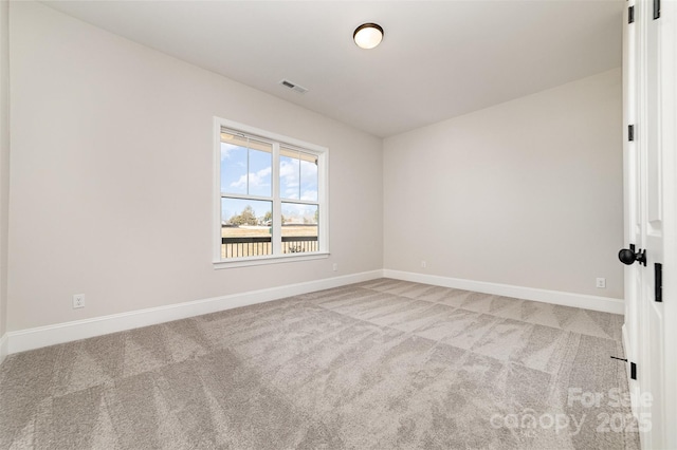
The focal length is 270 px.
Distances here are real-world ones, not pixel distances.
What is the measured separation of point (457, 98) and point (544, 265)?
264 centimetres

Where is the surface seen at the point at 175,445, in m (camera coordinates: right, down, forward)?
(-0.76, 1.03, 1.26)

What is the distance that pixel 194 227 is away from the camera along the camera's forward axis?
315 cm

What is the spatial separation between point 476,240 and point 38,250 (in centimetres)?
519

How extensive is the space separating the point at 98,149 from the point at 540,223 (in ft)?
17.3

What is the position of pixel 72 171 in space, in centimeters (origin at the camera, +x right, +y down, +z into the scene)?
(-242, -49, 246)

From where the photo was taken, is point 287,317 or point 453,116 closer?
point 287,317

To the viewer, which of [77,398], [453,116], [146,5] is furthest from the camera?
[453,116]

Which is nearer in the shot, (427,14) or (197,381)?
(197,381)

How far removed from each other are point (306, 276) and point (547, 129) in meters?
4.02

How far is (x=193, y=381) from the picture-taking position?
1781mm

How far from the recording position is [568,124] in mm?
3516

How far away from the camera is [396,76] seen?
336 centimetres

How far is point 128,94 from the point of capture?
274 centimetres

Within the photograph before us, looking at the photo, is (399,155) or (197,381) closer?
(197,381)

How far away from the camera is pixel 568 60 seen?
303cm

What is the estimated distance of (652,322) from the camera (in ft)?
3.06

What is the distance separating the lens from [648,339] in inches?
41.6

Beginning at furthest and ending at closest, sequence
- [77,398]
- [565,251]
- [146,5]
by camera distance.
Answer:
[565,251]
[146,5]
[77,398]

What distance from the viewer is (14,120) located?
2.22m

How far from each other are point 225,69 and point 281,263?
2604 millimetres

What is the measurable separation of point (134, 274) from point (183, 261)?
1.49 ft

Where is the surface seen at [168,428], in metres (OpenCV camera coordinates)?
(-0.86, 1.03, 1.37)
